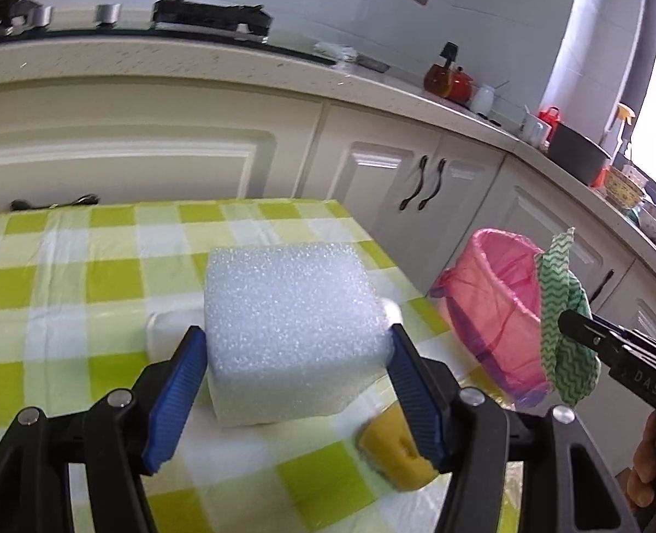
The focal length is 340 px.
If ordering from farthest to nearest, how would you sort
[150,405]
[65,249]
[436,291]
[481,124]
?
[481,124], [436,291], [65,249], [150,405]

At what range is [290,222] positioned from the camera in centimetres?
44.6

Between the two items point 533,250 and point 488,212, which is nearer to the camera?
point 533,250

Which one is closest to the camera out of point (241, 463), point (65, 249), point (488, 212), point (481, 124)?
point (241, 463)

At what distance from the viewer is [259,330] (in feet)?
0.345

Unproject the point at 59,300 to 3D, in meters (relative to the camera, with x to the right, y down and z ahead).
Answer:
(-0.235, 0.034, 0.228)

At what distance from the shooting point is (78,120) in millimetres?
279

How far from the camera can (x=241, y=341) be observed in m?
0.101

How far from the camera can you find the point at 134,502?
1.71 inches

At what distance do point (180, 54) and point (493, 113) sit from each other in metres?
1.047

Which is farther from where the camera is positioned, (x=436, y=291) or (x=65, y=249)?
(x=436, y=291)

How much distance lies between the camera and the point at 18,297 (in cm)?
20.6

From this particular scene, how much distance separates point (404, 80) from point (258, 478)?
1.149 meters

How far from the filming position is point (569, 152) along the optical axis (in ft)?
2.106

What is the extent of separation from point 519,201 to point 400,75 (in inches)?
24.28

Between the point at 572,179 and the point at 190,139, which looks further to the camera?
the point at 572,179

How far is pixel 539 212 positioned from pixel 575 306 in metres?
0.664

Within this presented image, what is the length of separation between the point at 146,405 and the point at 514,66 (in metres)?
1.268

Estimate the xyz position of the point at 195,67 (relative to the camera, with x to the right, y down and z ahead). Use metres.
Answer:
(-0.139, -0.214, 0.296)

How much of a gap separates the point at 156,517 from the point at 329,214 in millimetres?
438

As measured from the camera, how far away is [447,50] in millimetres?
845

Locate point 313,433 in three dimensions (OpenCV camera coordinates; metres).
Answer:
(-0.008, 0.126, 0.232)

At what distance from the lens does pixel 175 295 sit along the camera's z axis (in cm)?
28.7
